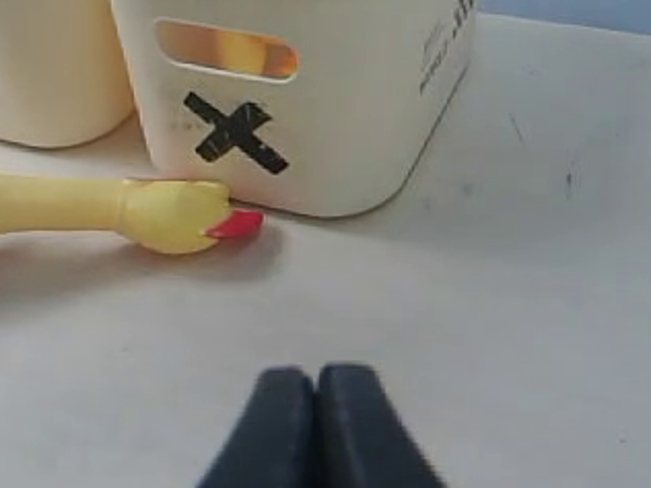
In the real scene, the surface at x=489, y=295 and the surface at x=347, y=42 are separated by 0.15 m, point to point.
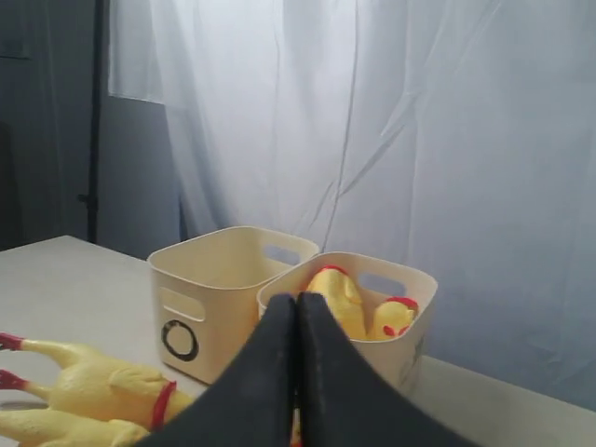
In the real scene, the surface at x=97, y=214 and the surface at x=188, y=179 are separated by 0.34 m, point to point.
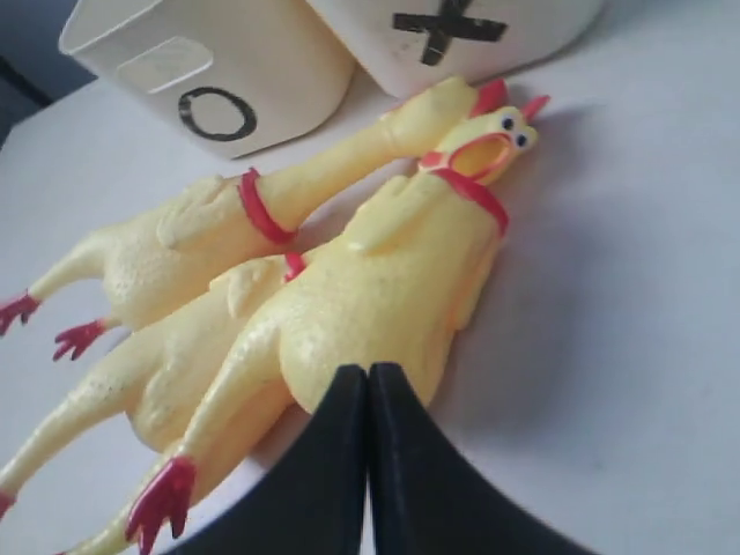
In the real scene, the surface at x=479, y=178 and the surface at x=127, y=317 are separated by 0.23 m, point to point.
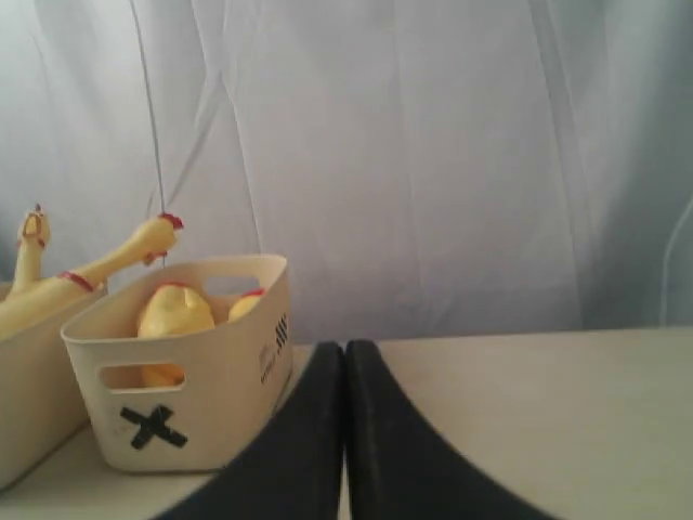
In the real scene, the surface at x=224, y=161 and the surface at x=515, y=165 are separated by 0.42 m, point to point.
